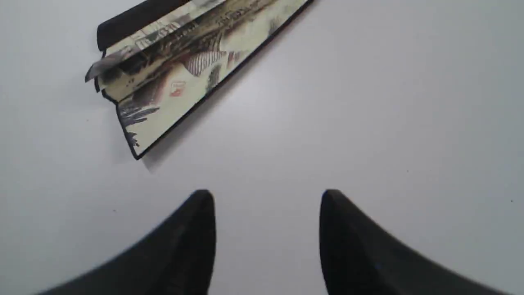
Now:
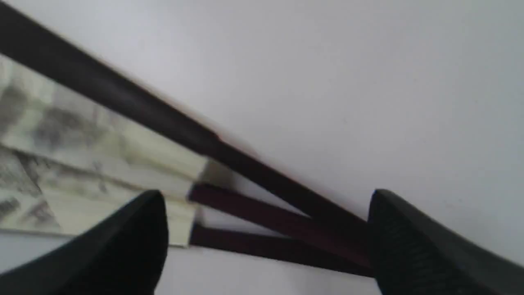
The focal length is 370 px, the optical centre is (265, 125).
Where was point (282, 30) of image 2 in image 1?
out of view
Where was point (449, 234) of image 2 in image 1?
on the gripper
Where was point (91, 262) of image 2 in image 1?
on the gripper
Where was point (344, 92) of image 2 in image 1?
out of view
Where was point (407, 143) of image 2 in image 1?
out of view
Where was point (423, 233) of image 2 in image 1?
on the gripper
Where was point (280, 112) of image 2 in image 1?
out of view
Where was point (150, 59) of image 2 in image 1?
out of view
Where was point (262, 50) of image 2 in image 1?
out of view
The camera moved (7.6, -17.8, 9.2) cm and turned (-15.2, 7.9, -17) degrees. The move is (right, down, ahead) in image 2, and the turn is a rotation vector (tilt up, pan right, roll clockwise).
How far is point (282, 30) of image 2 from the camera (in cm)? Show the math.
In image 1: out of view, so can't triangulate
Depth by eye ≈ 17.6 cm
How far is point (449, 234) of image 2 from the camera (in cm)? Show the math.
In image 1: it moves with the camera, so can't triangulate
Depth by eye ≈ 8.7 cm
